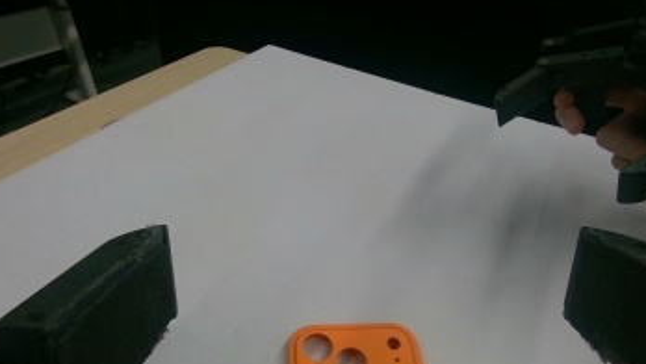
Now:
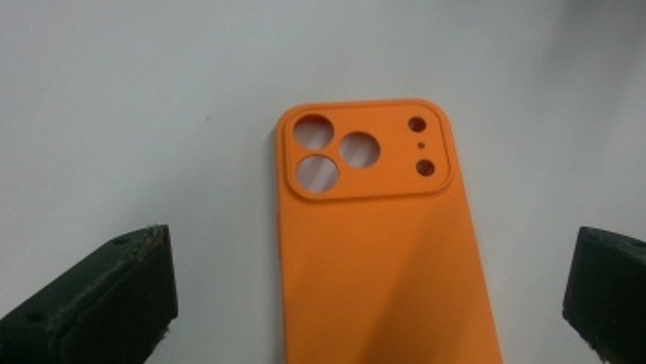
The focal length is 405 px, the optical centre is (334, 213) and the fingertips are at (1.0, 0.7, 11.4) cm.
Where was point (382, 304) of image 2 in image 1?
out of view
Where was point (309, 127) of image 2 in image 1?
[313, 343]
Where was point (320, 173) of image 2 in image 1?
out of view
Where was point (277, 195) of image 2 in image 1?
out of view
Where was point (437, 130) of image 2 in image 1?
[408, 348]
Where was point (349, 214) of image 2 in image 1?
out of view
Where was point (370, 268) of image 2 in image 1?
out of view
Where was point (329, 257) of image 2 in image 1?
out of view
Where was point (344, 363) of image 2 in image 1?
out of view
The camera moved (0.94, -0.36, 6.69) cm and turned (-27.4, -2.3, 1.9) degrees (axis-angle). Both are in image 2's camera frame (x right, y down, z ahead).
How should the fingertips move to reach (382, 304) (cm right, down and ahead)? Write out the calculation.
Same point in image 1: out of view, so can't triangulate
Depth ≈ 14.3 cm
Right of the camera = (x - centre x) × depth / focal length = (382 - 334) × 14.3 / 405 = 1.7 cm
Down from the camera = (y - centre y) × depth / focal length = (304 - 213) × 14.3 / 405 = 3.2 cm
From the fingertips = (right, down, depth) - fingertips = (1.7, 3.2, 14.3) - (1.0, 0.7, 11.4) = (0.7, 2.5, 2.9) cm
Would closing now pinch that exact spot? no
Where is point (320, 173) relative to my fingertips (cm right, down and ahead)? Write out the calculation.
Same point in image 1: out of view, so can't triangulate
Depth ≈ 16.1 cm
Right of the camera = (x - centre x) × depth / focal length = (320 - 334) × 16.1 / 405 = -0.6 cm
Down from the camera = (y - centre y) × depth / focal length = (173 - 213) × 16.1 / 405 = -1.6 cm
From the fingertips = (right, down, depth) - fingertips = (-0.6, -1.6, 16.1) - (1.0, 0.7, 11.4) = (-1.6, -2.3, 4.7) cm
Would closing now pinch that exact spot? no
